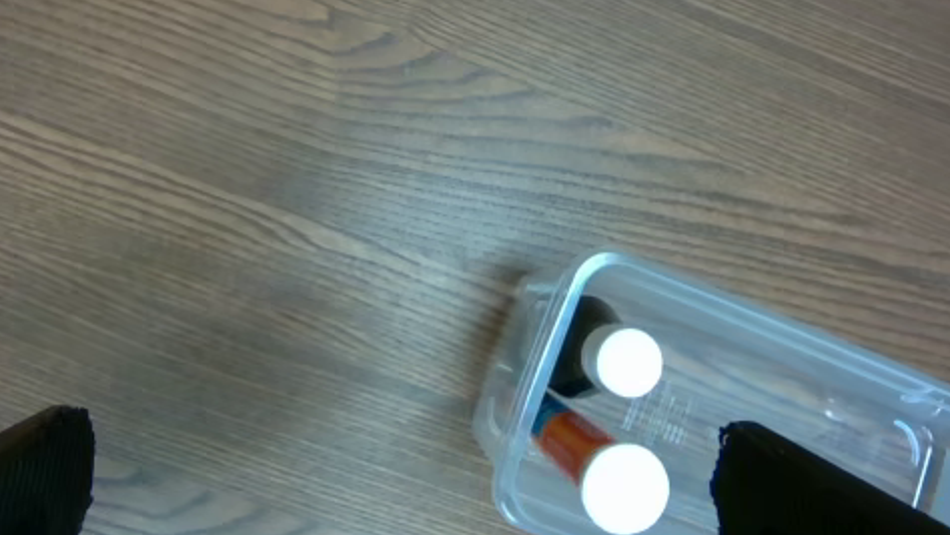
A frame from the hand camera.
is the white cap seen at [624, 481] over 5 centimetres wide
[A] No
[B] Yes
A

